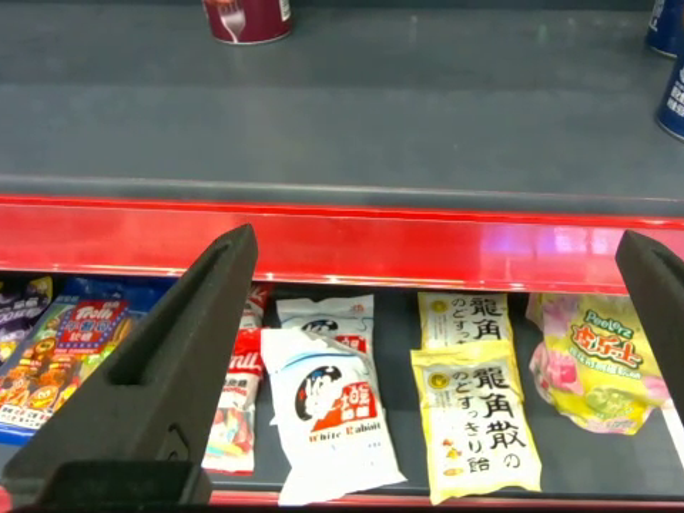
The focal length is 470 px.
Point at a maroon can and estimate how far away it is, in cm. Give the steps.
Pixel: (250, 22)
Edges: (208, 22), (289, 22)
Apparent size = 289 - 208 = 81 px
Physical size: about 5.3 cm
Distance = focal length * physical size / apparent size = 470 * 5.3 / 81 = 30.8 cm
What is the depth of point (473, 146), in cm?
22.4
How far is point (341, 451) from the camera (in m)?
0.434
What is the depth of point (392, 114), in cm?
24.6
